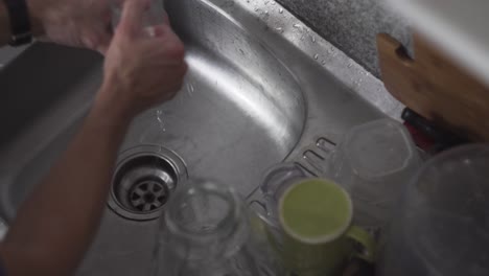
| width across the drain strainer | 106 mm |
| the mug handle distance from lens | 867 mm |
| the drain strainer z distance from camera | 1210 mm |
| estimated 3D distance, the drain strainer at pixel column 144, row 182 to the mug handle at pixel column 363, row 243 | 422 mm |
